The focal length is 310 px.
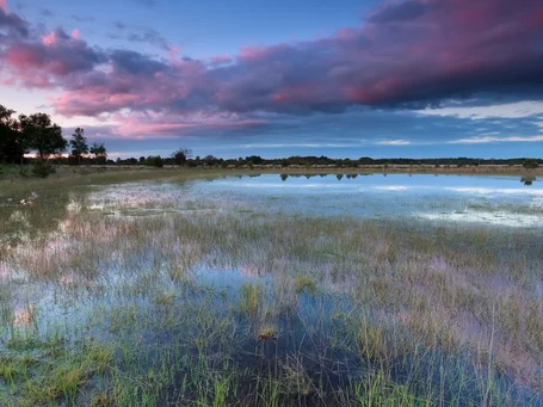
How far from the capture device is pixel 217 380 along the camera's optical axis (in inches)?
176

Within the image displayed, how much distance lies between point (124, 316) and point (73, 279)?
126 inches

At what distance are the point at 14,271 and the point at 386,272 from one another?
11.2 metres

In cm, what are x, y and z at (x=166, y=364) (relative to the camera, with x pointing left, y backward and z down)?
(172, -487, 264)

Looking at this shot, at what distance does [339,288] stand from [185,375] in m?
4.91

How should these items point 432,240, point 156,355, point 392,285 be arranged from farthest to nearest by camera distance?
point 432,240
point 392,285
point 156,355

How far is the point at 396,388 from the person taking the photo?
4.29 m

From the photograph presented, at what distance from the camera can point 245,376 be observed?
4658mm

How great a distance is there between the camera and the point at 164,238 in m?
13.3

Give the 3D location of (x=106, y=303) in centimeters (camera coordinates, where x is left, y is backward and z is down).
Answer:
(387, -693, 236)

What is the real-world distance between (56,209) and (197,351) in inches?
831

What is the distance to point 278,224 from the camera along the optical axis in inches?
639

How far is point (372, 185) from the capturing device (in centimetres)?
4445

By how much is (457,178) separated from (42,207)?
219 feet

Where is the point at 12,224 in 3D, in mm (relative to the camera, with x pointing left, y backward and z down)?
(13791, -15501, 1165)

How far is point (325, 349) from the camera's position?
5.53 metres

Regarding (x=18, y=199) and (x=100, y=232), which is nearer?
(x=100, y=232)

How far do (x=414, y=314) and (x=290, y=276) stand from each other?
11.3ft

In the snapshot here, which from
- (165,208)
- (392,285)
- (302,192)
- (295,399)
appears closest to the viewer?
(295,399)

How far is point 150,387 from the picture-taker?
14.0 feet

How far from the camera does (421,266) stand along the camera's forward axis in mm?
9895

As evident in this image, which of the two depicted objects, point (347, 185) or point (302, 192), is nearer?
point (302, 192)

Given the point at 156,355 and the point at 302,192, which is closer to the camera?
the point at 156,355
